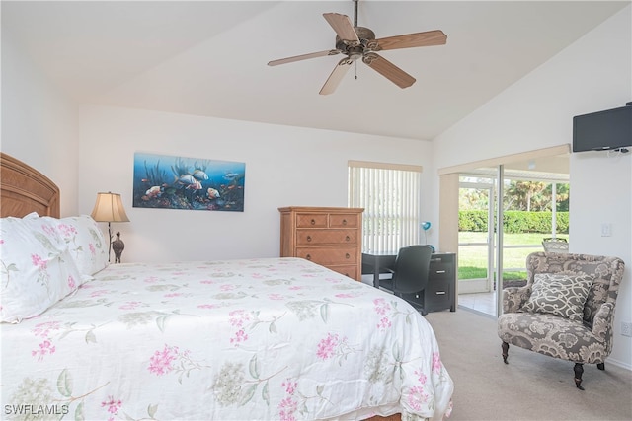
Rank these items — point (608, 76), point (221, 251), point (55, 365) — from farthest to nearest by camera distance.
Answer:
point (221, 251)
point (608, 76)
point (55, 365)

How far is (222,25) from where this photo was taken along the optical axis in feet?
9.19

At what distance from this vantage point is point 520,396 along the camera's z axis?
2396 millimetres

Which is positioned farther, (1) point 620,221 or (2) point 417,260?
(2) point 417,260

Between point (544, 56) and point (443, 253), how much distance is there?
2.52 metres

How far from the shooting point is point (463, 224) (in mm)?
5074

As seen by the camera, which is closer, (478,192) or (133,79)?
(133,79)

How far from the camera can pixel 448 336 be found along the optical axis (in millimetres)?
3629

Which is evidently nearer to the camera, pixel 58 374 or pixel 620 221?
pixel 58 374

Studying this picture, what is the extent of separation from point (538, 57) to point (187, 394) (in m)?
4.21

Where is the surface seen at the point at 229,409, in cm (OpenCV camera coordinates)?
(-35, 80, 141)

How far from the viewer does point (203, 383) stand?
54.7 inches

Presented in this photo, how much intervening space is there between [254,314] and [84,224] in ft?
5.54

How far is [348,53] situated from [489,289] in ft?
13.3

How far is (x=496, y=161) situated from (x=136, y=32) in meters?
3.91

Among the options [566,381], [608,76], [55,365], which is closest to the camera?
[55,365]

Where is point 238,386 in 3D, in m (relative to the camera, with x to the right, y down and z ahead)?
(-0.32, 0.72, 1.43)

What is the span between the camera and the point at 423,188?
17.3 feet

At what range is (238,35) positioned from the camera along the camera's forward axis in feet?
9.69

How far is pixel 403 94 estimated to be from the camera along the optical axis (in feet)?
13.3

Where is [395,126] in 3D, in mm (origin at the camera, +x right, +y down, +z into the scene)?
(1077, -1138, 4773)

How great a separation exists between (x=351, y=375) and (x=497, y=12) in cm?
308

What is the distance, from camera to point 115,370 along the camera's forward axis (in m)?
1.30
